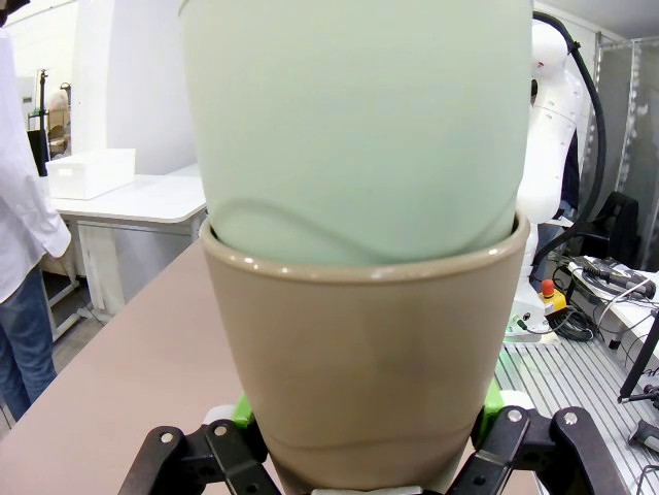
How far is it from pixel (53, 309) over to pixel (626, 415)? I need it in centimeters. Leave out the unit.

279.2

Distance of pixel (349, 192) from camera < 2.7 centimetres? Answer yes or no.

no

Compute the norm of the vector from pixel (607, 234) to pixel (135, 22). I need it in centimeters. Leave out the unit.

338.3

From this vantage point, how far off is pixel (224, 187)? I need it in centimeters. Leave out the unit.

6.8

